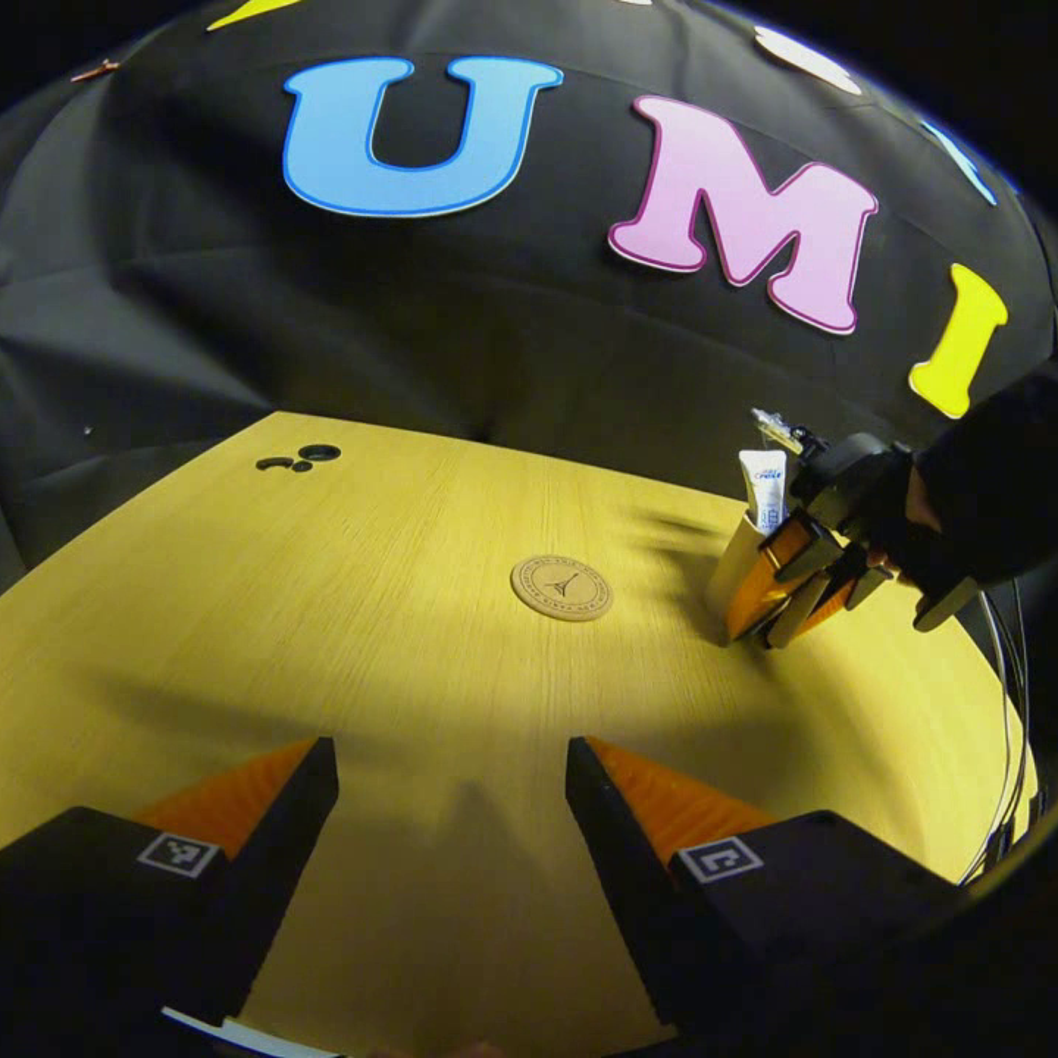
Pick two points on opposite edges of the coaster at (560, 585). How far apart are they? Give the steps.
Actual size ≈ 8.8 cm
Edge pixels: (512, 571), (609, 604)
Apparent size = √((609 - 512)² + (604 - 571)²) = 102 px
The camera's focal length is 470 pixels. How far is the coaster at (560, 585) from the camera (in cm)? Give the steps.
Depth = focal length · actual size / apparent size = 470 · 8.8 / 102 = 40.5 cm
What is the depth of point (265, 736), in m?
0.227
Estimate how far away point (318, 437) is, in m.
0.581
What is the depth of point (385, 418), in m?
0.631
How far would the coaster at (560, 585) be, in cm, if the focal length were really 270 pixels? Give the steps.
Depth = focal length · actual size / apparent size = 270 · 8.8 / 102 = 23.3 cm
